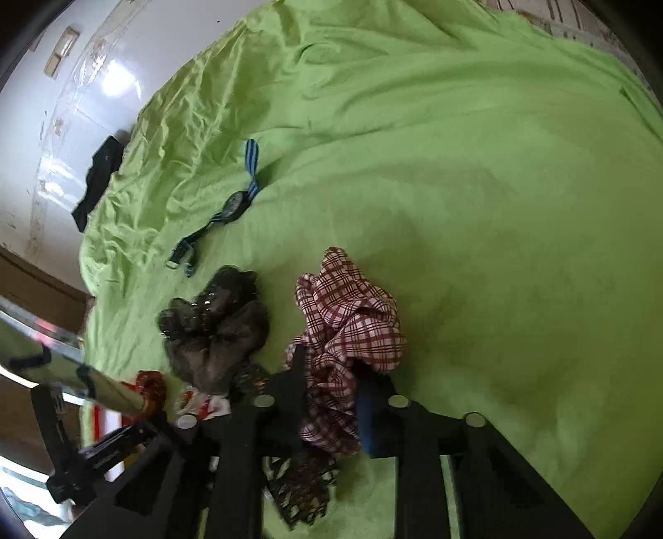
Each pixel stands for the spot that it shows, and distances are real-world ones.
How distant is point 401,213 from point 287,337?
0.107 meters

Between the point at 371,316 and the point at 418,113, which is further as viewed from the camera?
the point at 418,113

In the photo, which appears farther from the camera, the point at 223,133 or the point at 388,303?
the point at 223,133

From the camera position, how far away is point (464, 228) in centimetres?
11.9

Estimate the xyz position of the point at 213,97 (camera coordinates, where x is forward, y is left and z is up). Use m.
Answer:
(0.261, 0.162, 0.269)

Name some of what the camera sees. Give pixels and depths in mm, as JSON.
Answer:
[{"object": "plaid scrunchie", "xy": [352, 319], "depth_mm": 105}]

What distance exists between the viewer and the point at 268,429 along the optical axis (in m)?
0.069

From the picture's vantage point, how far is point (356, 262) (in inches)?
5.97

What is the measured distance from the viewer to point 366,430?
7.3 cm

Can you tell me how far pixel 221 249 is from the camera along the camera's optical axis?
266 millimetres

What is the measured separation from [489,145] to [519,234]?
0.212 feet

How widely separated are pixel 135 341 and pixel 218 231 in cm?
24.6

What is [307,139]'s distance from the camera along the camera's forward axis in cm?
23.4

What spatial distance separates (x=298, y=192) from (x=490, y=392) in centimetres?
20.4

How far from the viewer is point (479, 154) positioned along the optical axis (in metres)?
0.121

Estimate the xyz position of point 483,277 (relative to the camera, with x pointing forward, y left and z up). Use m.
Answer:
(0.105, -0.074, 0.004)

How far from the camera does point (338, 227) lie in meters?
0.171

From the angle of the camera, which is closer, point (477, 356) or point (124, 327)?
point (477, 356)
